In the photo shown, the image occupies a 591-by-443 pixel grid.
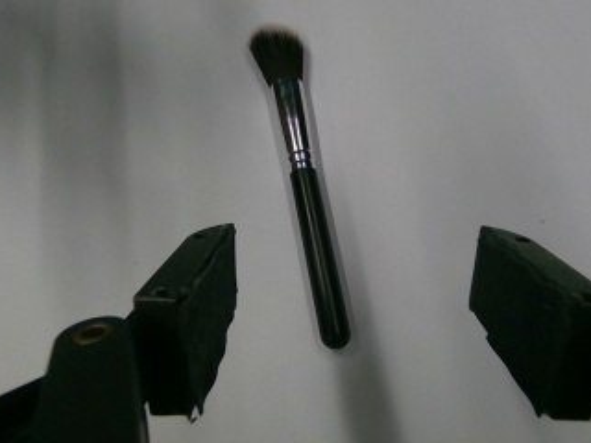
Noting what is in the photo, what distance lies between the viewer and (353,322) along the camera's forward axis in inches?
6.43

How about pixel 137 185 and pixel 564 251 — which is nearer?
pixel 564 251

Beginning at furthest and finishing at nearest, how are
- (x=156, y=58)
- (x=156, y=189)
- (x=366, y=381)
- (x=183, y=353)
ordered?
(x=156, y=58) > (x=156, y=189) > (x=366, y=381) > (x=183, y=353)

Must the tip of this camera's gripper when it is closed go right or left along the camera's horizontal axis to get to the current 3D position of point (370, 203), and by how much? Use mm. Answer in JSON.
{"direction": "right", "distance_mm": 19}

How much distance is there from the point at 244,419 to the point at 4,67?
8.48 inches

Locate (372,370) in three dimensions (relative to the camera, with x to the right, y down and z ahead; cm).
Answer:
(3.0, 5.9, 15.7)

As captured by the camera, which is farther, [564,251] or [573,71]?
[573,71]

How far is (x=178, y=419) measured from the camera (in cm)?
15.7

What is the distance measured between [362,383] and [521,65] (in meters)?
0.172

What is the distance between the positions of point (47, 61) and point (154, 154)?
3.35 inches

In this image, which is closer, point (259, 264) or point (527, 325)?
point (527, 325)

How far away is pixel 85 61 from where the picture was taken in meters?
0.215

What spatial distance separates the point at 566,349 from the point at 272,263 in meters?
0.121

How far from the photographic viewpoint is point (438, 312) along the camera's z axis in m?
0.162

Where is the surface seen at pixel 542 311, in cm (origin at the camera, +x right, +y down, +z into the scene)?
(4.6, 1.7, 7.2)

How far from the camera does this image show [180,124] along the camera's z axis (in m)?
0.199

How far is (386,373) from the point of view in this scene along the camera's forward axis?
0.156m

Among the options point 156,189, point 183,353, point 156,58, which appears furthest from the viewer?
point 156,58

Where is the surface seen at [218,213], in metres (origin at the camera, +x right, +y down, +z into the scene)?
(-0.034, -0.004, 0.183)

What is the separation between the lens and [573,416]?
7.0 centimetres

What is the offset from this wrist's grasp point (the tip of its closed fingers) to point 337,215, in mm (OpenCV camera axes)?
(4, -9, 67)

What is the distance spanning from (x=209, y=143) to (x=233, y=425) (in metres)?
0.124

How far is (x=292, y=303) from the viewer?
0.167m

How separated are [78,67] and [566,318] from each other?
0.238 metres

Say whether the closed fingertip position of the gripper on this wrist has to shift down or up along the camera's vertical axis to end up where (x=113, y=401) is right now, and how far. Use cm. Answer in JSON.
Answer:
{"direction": "down", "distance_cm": 1.7}

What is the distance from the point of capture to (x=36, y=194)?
193mm

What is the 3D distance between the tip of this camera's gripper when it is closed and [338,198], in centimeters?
7.1
